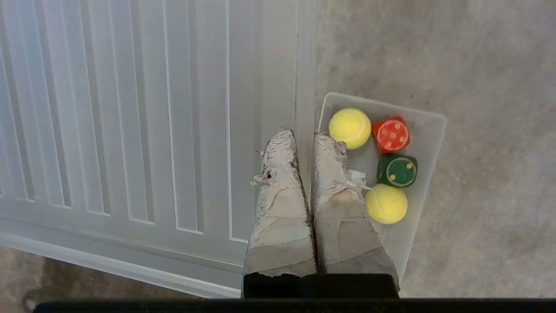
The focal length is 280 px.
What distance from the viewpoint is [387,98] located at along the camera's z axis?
0.48 metres

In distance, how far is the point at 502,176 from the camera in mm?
472

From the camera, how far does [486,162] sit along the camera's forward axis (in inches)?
18.62

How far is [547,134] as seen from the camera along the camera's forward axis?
0.46 metres

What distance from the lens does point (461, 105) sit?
46.9 centimetres

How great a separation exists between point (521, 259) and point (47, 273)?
94.3 cm

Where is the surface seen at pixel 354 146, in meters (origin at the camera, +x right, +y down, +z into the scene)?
(0.121, -0.020, 0.441)

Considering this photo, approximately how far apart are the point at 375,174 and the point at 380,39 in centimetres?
23.3

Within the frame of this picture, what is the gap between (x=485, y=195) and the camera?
47.8 centimetres

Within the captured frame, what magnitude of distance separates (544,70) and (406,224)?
0.34m

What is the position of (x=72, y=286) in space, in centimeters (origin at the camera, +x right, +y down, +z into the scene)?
(-44.2, 27.4, 59.8)

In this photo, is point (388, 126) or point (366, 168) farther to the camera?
point (366, 168)

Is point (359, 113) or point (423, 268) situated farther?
point (423, 268)

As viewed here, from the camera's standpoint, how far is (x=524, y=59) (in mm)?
451

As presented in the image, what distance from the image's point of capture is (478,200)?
18.92 inches

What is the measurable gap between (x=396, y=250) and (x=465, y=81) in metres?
0.31

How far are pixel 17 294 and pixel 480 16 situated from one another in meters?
1.07

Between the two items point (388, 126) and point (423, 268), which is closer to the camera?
point (388, 126)

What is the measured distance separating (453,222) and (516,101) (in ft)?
0.76

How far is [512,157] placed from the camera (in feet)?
1.53

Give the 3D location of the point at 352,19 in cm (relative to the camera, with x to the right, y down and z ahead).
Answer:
(13.0, -24.1, 47.6)
